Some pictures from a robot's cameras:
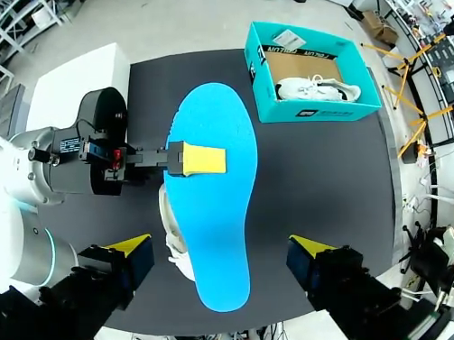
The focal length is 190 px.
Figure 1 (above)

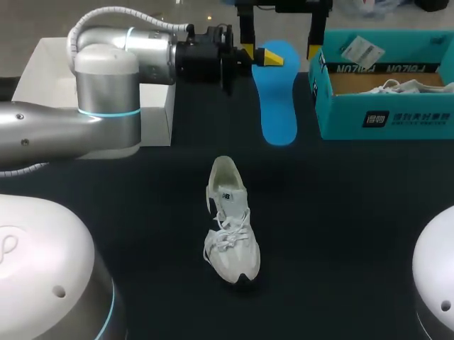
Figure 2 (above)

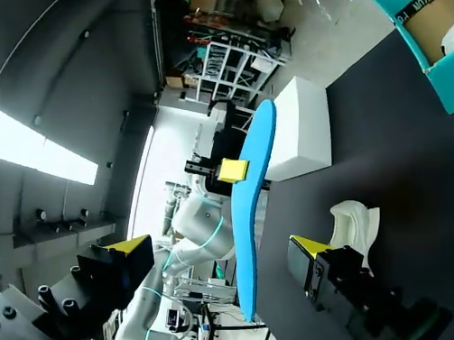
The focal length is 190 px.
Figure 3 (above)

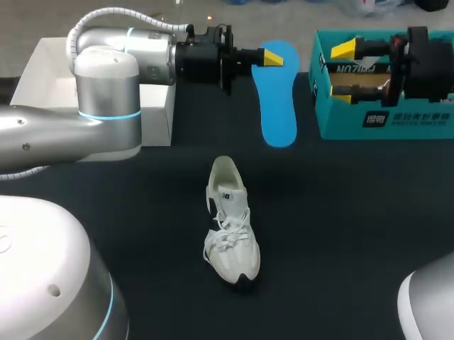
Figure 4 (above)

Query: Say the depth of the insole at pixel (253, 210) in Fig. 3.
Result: That's 17.4 cm.
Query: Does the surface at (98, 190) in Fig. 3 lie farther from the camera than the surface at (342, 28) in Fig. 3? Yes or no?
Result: yes
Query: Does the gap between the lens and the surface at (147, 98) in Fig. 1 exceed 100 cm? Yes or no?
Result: no
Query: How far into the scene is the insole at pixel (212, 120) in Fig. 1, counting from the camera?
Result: Looks like 18.0 cm.
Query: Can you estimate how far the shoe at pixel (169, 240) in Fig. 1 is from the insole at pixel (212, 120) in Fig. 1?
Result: Best guess: 29.1 cm.
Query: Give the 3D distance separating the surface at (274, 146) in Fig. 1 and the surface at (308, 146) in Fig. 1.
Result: Roughly 12.3 cm in a straight line.
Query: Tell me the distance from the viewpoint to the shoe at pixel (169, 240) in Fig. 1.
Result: That's 36.7 cm.
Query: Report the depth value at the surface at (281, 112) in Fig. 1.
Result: Somewhere near 47.6 cm.
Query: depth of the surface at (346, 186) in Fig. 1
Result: 56.3 cm, roughly.
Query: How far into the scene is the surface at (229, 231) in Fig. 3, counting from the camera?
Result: 44.6 cm from the camera.
